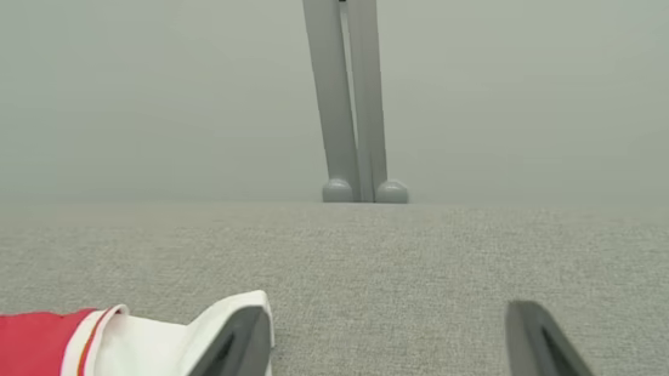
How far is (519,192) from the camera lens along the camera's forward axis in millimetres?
704

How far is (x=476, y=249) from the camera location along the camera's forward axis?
362mm

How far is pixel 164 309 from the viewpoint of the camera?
1.091 ft

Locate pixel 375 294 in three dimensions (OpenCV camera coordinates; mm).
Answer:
(23, 59, 326)

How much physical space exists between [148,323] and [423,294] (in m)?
0.148

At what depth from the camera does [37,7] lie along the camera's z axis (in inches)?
29.18

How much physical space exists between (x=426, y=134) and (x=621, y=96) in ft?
0.684

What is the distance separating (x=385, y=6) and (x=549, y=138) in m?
0.228

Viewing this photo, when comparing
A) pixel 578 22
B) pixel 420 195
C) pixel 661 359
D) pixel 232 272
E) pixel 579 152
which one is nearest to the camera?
pixel 661 359

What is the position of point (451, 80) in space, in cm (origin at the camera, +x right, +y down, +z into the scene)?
(12.8, -11.4, 66.3)

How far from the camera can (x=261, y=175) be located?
781 mm

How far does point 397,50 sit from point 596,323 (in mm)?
436

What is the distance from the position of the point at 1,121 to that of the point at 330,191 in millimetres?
448

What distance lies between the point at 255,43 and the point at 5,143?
0.396 meters

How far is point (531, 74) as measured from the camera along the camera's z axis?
25.17 inches

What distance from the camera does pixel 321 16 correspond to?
0.672m

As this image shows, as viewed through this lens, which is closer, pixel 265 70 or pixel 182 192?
pixel 265 70

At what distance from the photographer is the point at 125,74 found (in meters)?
0.756

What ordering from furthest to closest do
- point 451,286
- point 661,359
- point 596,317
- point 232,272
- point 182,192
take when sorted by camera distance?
1. point 182,192
2. point 232,272
3. point 451,286
4. point 596,317
5. point 661,359

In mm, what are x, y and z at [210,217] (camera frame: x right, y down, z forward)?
(-90, 23, 444)

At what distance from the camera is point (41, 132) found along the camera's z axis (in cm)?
82.2

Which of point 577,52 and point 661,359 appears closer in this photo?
point 661,359

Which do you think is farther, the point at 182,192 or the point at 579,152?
the point at 182,192
